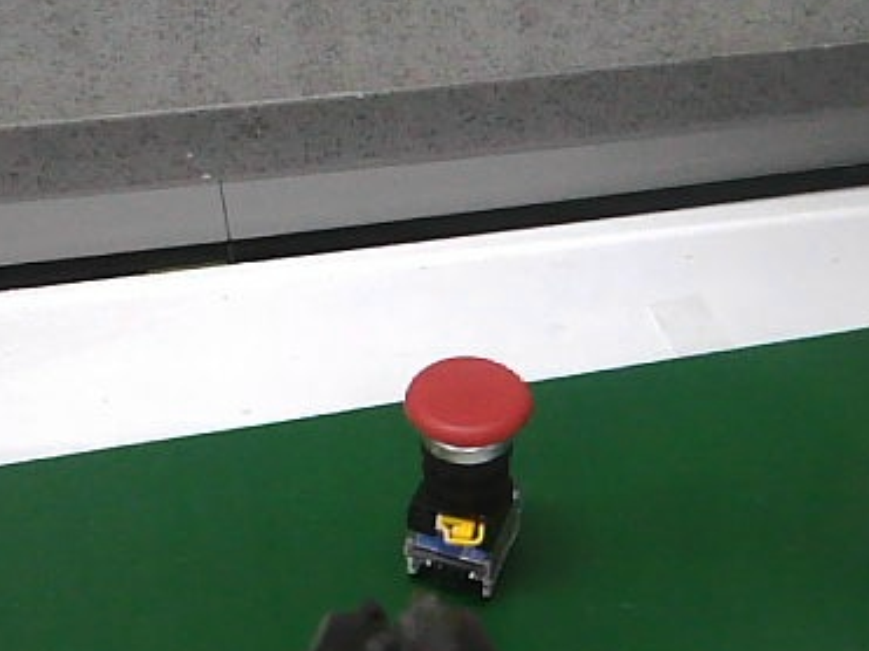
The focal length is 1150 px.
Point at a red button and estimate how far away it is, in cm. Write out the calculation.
Position in the image: (464, 403)
Edge pixels: (406, 401), (532, 401)
Apparent size = 532 − 406 = 126 px
Physical size ≈ 3.7 cm
Distance from the camera = focal length × physical size / apparent size = 1150 × 3.7 / 126 = 33.8 cm
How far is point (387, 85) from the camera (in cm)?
56.2
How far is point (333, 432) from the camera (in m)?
0.436
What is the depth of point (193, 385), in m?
0.555
